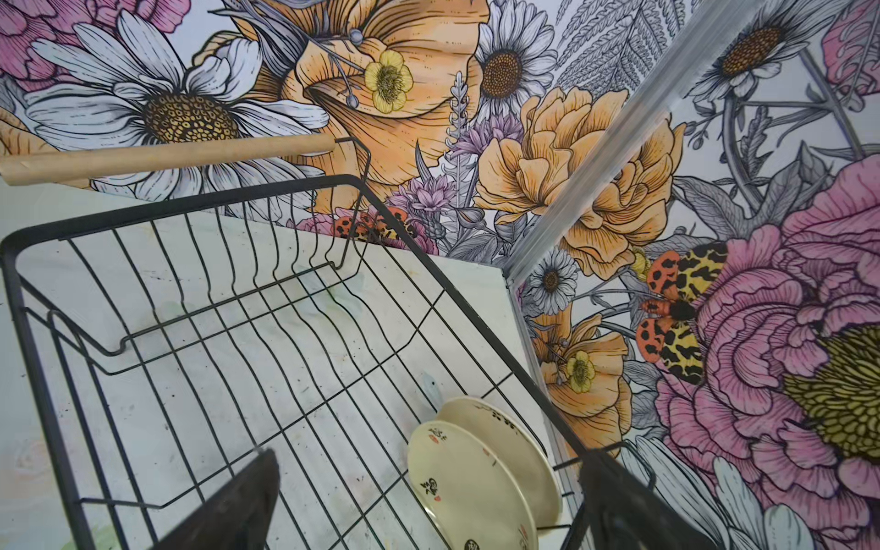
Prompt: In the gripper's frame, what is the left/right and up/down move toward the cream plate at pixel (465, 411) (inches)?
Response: right by 2 inches, down by 7 inches

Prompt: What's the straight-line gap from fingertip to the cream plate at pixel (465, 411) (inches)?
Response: ~10 inches

